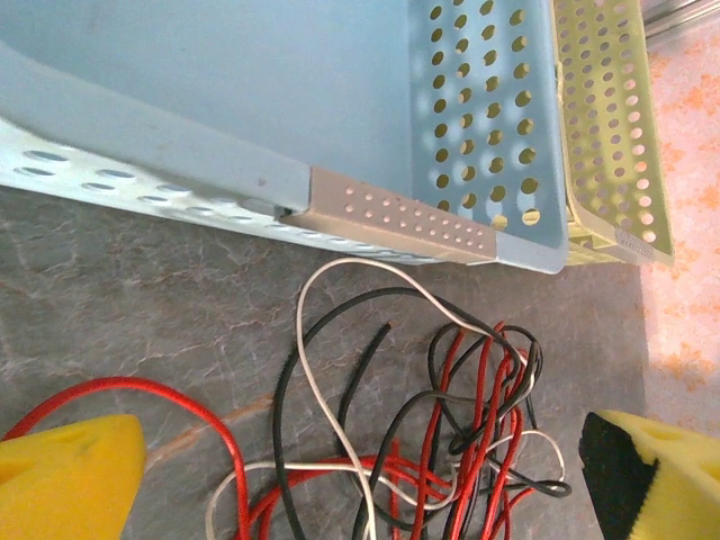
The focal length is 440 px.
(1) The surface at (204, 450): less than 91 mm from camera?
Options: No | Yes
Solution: No
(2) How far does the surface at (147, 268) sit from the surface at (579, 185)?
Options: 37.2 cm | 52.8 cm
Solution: 37.2 cm
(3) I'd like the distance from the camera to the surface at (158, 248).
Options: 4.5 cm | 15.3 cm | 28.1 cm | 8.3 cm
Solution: 15.3 cm
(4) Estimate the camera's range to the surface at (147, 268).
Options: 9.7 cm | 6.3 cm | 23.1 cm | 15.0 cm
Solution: 15.0 cm
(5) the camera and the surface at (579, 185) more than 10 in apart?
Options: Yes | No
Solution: Yes
